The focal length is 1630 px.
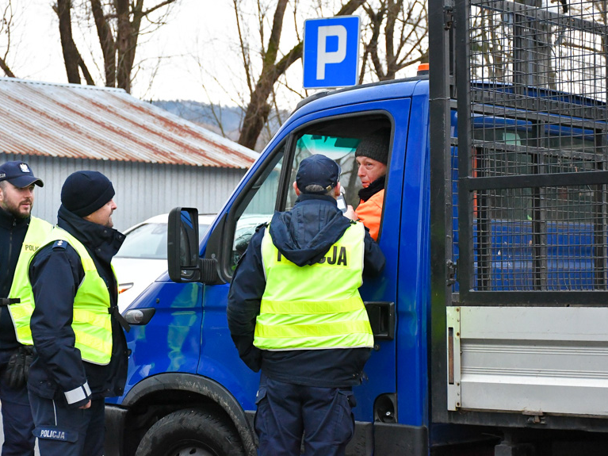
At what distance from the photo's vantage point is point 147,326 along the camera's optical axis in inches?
309

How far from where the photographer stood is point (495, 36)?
602 centimetres

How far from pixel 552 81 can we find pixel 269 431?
173cm

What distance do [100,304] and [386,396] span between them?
151 centimetres

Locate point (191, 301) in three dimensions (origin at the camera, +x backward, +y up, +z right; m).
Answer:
(-7.57, -0.34, -0.52)

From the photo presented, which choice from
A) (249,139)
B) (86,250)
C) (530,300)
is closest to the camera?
(530,300)

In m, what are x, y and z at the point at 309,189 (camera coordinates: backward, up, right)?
(-6.51, 0.16, 0.02)

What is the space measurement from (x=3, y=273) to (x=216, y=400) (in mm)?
2114

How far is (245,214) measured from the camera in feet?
24.7

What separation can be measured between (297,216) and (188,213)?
0.91 meters

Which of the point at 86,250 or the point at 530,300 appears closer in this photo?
the point at 530,300

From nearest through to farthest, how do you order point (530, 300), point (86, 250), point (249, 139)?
point (530, 300)
point (86, 250)
point (249, 139)

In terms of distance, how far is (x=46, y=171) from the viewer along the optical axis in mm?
32315

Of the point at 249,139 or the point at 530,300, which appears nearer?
the point at 530,300

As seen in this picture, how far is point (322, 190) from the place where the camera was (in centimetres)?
651

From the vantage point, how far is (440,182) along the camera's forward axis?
6064 millimetres

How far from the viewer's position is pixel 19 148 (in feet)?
103

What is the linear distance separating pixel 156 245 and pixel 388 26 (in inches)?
973

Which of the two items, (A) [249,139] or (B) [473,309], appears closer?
(B) [473,309]

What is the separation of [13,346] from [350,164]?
8.05 ft

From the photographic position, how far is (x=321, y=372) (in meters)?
6.23

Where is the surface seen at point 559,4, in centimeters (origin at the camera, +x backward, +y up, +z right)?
(-649, 89, 102)

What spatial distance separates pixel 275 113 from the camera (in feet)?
150
